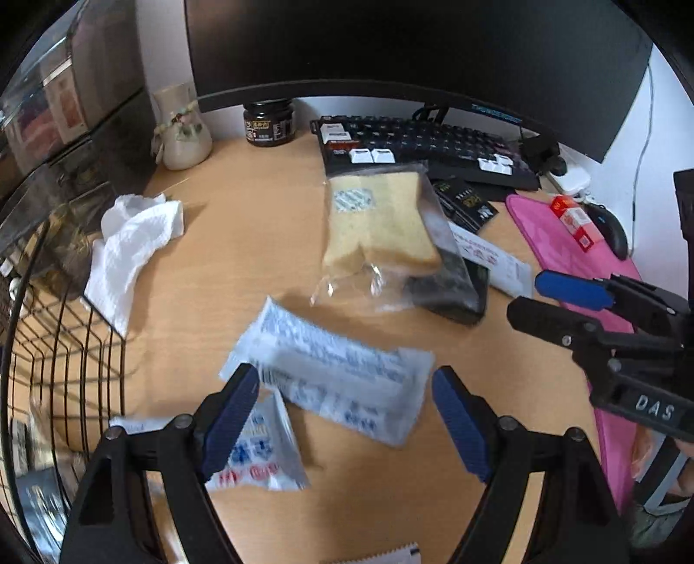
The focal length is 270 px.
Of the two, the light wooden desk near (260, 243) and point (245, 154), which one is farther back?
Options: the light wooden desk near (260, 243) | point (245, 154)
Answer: point (245, 154)
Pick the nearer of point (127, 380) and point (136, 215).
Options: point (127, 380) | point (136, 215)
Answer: point (127, 380)
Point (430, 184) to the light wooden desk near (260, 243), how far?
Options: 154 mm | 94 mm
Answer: 154 mm
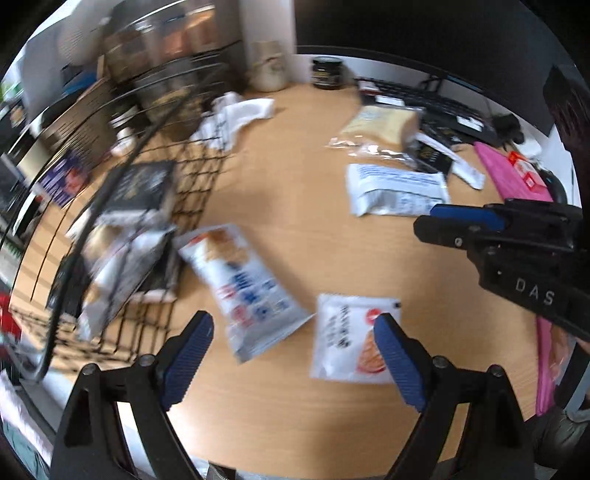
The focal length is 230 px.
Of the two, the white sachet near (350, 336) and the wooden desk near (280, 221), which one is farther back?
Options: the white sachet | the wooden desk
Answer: the wooden desk
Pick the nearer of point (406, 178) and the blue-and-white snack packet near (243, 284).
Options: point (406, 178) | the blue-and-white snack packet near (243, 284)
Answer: the blue-and-white snack packet near (243, 284)
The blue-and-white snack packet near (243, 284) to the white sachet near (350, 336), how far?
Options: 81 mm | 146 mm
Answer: 81 mm
